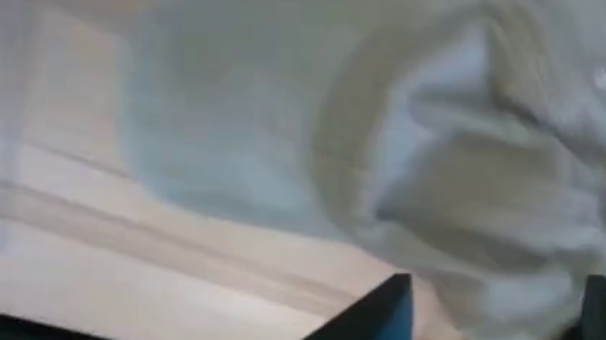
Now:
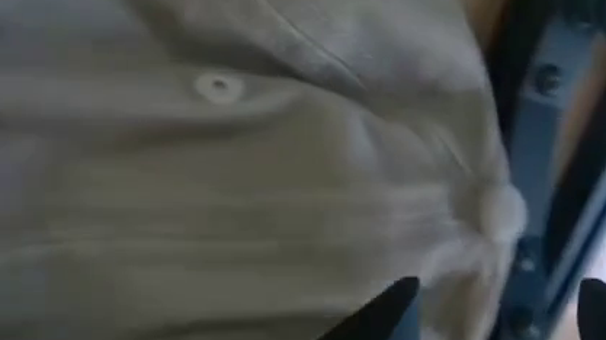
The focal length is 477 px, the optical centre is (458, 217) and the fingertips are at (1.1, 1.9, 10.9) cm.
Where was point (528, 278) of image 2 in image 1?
out of view
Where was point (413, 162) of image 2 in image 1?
[585, 180]
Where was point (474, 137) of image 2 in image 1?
out of view
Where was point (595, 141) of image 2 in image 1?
out of view
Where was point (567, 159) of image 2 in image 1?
out of view
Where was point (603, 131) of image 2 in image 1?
out of view
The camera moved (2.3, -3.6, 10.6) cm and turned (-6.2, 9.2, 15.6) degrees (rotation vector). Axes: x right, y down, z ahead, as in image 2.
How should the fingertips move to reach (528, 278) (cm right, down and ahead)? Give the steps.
In image 1: out of view, so can't triangulate
Depth ≈ 15.4 cm
Right of the camera = (x − centre x) × depth / focal length = (528 − 458) × 15.4 / 477 = 2.3 cm
Down from the camera = (y − centre y) × depth / focal length = (278 − 217) × 15.4 / 477 = 2.0 cm
From the fingertips = (right, down, depth) − fingertips = (2.3, 2.0, 15.4) − (1.1, 1.9, 10.9) = (1.2, 0.1, 4.5) cm
Between the fingers? no
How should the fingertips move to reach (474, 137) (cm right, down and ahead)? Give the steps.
In image 1: out of view, so can't triangulate
Depth ≈ 14.6 cm
Right of the camera = (x − centre x) × depth / focal length = (474 − 458) × 14.6 / 477 = 0.5 cm
Down from the camera = (y − centre y) × depth / focal length = (137 − 217) × 14.6 / 477 = -2.4 cm
From the fingertips = (right, down, depth) − fingertips = (0.5, -2.4, 14.6) − (1.1, 1.9, 10.9) = (-0.6, -4.3, 3.7) cm
Between the fingers? no
